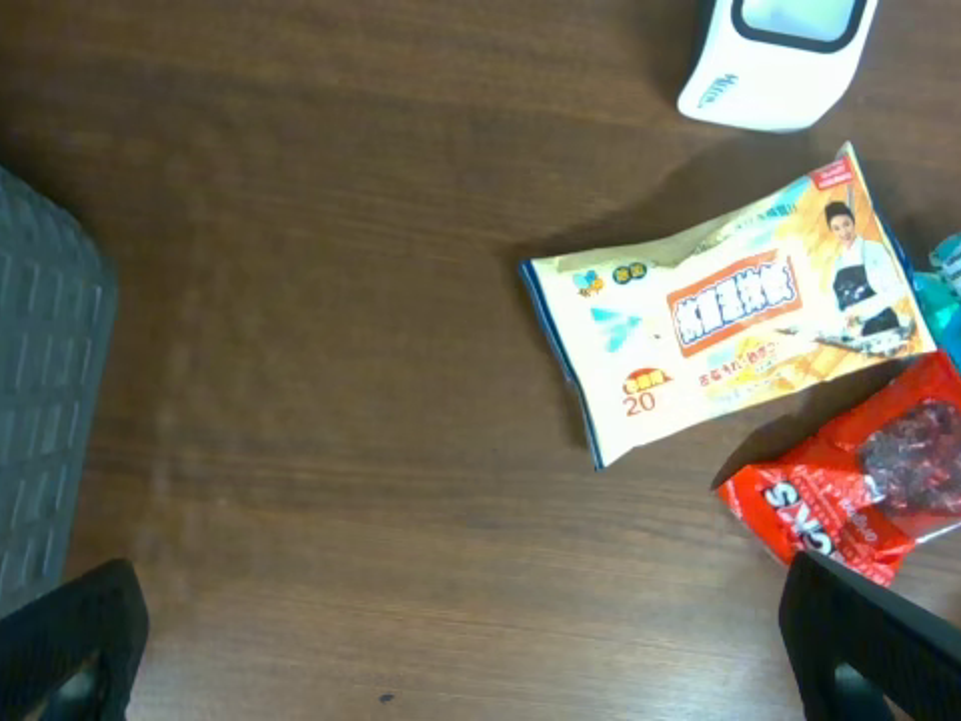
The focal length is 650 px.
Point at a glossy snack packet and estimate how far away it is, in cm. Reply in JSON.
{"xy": [909, 467], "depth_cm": 39.4}
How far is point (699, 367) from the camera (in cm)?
39.6
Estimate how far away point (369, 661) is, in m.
0.415
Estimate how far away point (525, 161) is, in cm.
42.9
